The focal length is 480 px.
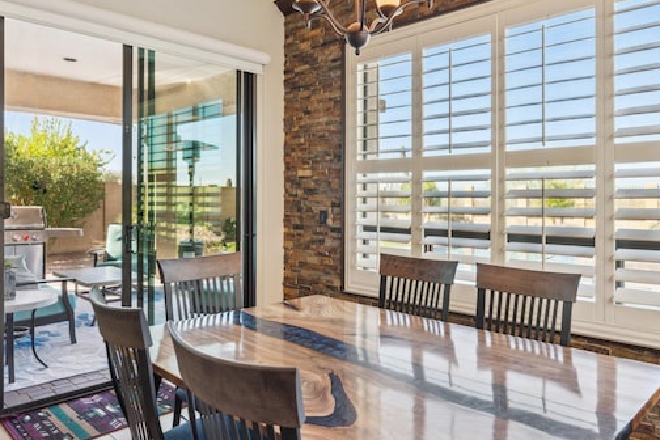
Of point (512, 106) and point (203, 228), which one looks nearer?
point (512, 106)

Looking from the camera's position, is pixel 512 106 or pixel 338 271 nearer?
pixel 512 106

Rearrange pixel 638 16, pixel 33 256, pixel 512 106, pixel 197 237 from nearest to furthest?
pixel 638 16 < pixel 512 106 < pixel 33 256 < pixel 197 237

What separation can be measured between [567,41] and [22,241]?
3.38 metres

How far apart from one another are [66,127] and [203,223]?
113cm

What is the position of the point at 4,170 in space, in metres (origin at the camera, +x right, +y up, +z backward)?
(-1.87, 0.29, -2.87)

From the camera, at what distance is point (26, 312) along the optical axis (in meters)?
3.26

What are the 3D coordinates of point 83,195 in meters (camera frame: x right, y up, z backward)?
(-1.69, 0.17, -3.39)

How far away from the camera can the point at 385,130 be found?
3.40 m

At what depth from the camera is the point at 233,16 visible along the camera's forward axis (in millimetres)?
3781

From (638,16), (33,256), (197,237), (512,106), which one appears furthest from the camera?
(197,237)

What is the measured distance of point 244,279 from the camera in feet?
13.4

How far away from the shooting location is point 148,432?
4.85 feet

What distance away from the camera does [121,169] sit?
11.0 ft

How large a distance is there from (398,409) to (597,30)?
2.17 metres

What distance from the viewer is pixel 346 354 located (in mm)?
1702

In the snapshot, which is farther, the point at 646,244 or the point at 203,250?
the point at 203,250

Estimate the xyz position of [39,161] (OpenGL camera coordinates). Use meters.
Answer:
(-1.82, 0.37, -3.12)

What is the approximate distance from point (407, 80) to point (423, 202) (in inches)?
33.0

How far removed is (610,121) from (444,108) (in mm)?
986

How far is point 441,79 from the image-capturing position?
3.02 metres

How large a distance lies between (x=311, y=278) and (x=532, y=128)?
210 centimetres

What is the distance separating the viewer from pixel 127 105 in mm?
3330
